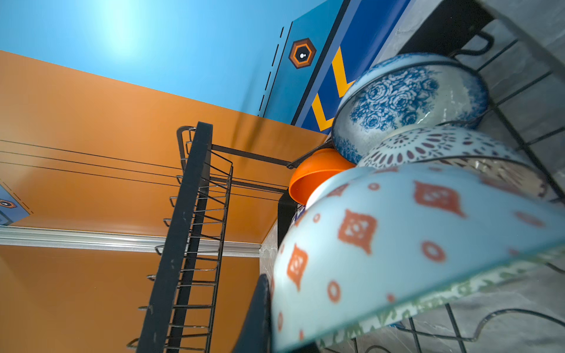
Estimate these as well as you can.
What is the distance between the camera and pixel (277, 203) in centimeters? approximately 67.1 cm
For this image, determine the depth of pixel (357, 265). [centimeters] approximately 5.1 cm
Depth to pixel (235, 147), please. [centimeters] approximately 48.4 cm
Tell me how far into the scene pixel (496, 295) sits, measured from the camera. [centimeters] approximately 15.0 cm
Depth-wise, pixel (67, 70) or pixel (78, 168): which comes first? pixel (67, 70)
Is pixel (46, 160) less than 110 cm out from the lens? yes
